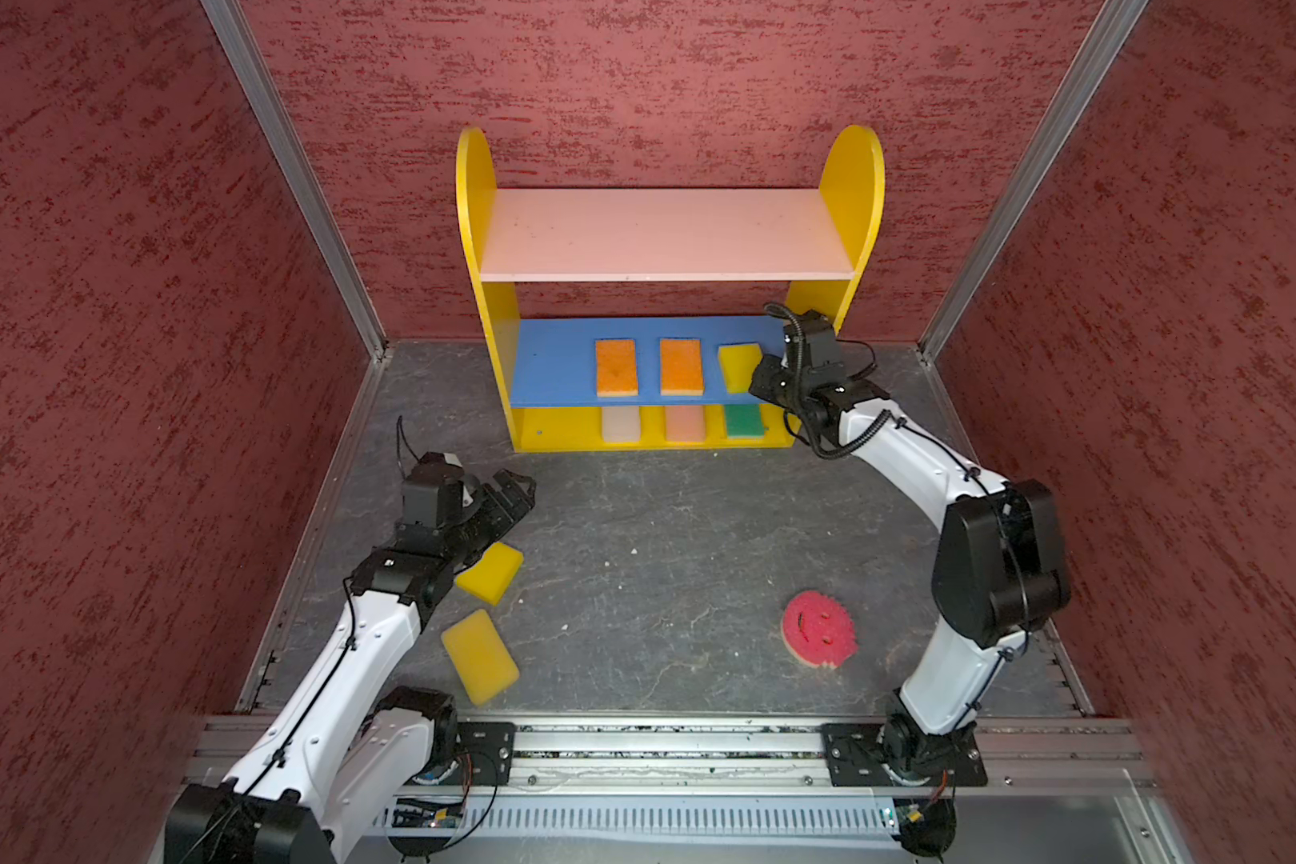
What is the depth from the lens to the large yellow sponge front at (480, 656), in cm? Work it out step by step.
Physical size ≈ 12.0 cm
Edges: (461, 617), (500, 694)
Apparent size = √((500 - 461)² + (694 - 617)²) = 86 px
Focal length ≈ 580 px
Distance = focal length × physical size / apparent size = 580 × 12.0 / 86 = 80.9 cm
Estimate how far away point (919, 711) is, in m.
0.64
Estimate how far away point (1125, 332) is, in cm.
79.2
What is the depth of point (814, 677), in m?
0.82
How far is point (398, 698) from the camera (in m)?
0.66
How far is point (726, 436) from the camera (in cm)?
105.9
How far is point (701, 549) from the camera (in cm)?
94.5
